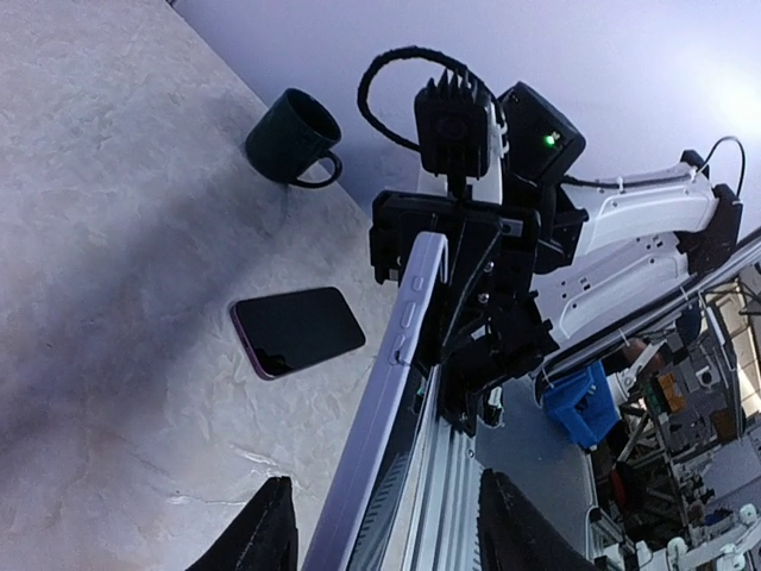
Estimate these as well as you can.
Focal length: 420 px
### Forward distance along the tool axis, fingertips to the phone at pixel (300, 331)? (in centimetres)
25.4 cm.

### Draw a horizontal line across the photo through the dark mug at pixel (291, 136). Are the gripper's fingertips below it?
Yes.

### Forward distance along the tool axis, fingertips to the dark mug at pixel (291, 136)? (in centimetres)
40.6 cm.

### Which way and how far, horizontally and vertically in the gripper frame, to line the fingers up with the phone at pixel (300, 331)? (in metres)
Left by 0.073 m, down by 0.112 m.

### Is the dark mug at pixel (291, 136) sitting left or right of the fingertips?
Left.

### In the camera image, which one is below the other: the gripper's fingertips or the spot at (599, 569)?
The spot at (599, 569).

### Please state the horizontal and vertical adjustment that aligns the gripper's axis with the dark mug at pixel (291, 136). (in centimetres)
Left by 9.9 cm, up by 4.3 cm.

